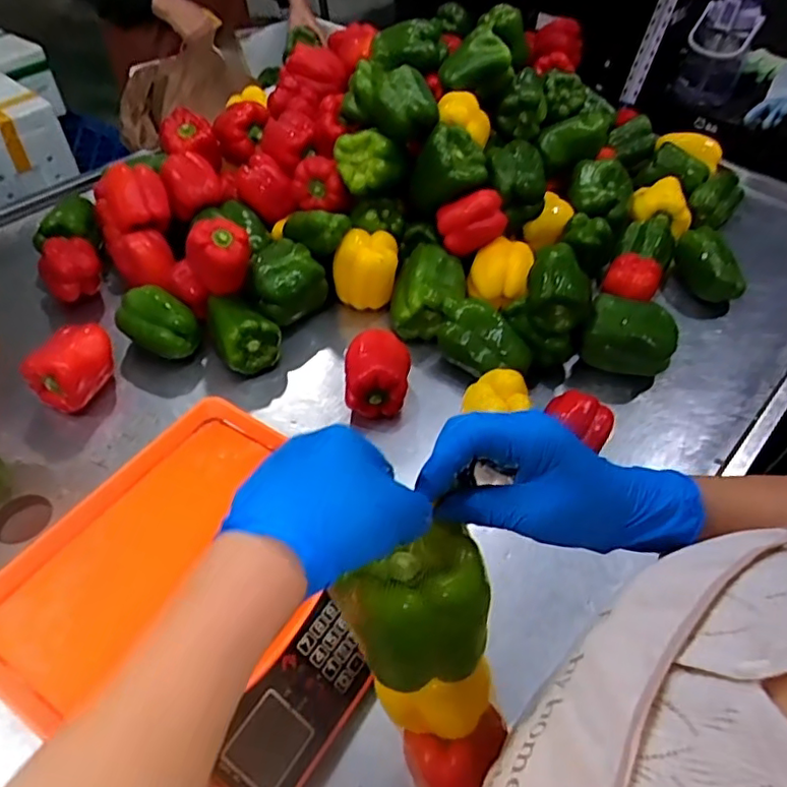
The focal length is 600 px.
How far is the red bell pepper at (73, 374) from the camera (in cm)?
74.5
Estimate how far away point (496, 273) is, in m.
0.809
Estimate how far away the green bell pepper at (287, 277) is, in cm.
83.7
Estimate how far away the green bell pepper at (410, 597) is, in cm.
36.5
